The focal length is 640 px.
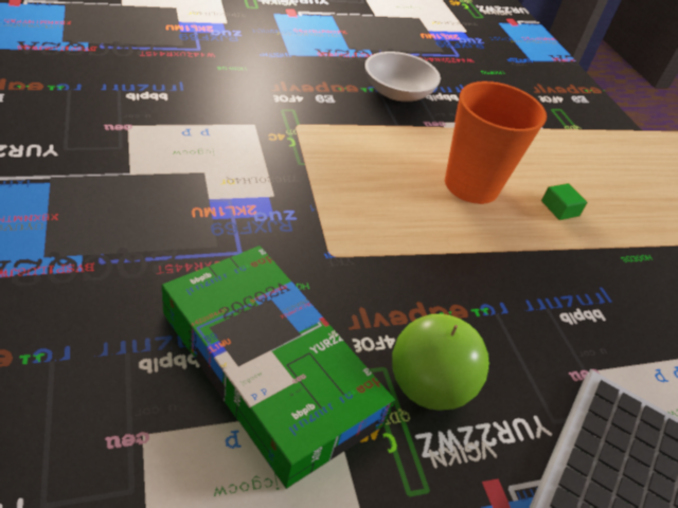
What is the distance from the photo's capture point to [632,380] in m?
0.550

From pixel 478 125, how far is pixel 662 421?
0.307 meters

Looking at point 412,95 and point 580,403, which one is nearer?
point 580,403

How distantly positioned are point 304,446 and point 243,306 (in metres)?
0.125

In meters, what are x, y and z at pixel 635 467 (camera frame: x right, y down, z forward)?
(0.218, 0.157, 0.469)

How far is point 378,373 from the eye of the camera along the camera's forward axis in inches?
20.21

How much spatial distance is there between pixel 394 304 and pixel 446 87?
41.1 centimetres

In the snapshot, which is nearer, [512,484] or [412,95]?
[512,484]

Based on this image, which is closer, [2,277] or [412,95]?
[2,277]

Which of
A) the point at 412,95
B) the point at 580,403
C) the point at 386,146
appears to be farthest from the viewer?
the point at 412,95

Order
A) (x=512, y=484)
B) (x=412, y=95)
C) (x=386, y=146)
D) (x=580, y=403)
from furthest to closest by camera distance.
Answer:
(x=412, y=95) > (x=386, y=146) > (x=580, y=403) > (x=512, y=484)

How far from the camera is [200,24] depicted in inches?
34.52

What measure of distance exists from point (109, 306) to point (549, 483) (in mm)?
363

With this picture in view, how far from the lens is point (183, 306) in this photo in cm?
48.3

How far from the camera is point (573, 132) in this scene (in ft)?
2.722

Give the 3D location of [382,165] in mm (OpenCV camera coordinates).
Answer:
(49, -99, 712)

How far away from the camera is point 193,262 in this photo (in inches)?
22.25

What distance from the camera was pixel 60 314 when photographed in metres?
0.504

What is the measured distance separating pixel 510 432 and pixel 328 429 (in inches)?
6.09

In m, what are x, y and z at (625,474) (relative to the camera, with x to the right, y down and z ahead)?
(0.209, 0.161, 0.464)

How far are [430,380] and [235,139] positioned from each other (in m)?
0.377

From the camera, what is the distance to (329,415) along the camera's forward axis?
43.7 centimetres

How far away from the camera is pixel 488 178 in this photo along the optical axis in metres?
0.659
